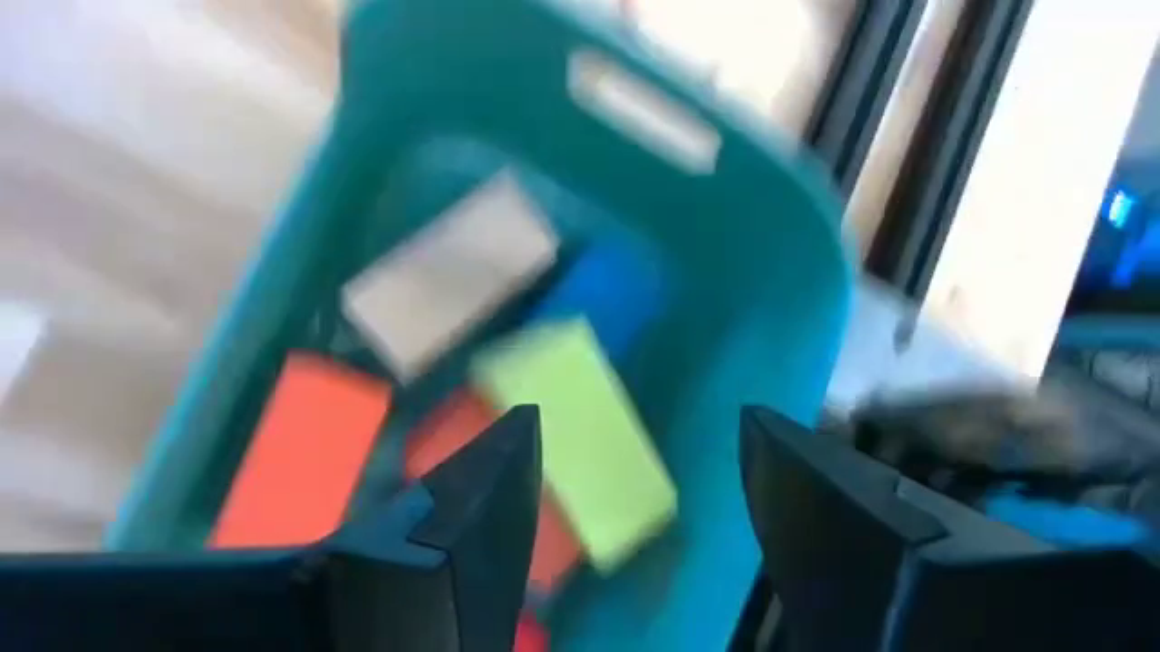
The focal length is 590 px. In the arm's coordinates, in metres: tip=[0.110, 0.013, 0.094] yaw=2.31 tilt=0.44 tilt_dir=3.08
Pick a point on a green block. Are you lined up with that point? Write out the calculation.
Green block: at (550, 370)
Going straight down, the gripper lands at: (548, 375)
Gap right in the image ~ 0.001 m
Gap up in the image ~ 0.001 m
Image right, in the arm's axes = (cos(yaw), sin(yaw)) = (cos(2.31), sin(2.31)) = (-0.674, 0.739)
Image up, in the arm's axes = (-sin(yaw), cos(yaw)) = (-0.739, -0.674)
Move = gap right * image right + gap up * image up = 0.001 * (-0.674, 0.739) + 0.001 * (-0.739, -0.674) = (-0.001, 0.000) m
Target = tip + move = (0.110, 0.013) + (-0.001, 0.000) = (0.109, 0.013) m
Distance to move = sqrt((-0.001)**2 + 0.000**2) = 0.001 m
Lined up (within 0.02 m)? 0.001 < 0.02, so yes
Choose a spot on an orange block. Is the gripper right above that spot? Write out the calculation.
Orange block: at (328, 404)
Going straight down, the gripper lands at: (548, 375)
Gap right in the image ~ -0.061 m
Gap up in the image ~ -0.005 m
Image right, in the arm's axes = (cos(yaw), sin(yaw)) = (cos(2.31), sin(2.31)) = (-0.674, 0.739)
Image up, in the arm's axes = (-sin(yaw), cos(yaw)) = (-0.739, -0.674)
Move = gap right * image right + gap up * image up = -0.061 * (-0.674, 0.739) + (-0.005) * (-0.739, -0.674) = (0.045, -0.042) m
Target = tip + move = (0.110, 0.013) + (0.045, -0.042) = (0.155, -0.029) m
Distance to move = sqrt(0.045**2 + (-0.042)**2) = 0.062 m
Lined up (within 0.02 m)? 0.062 >= 0.02, so no
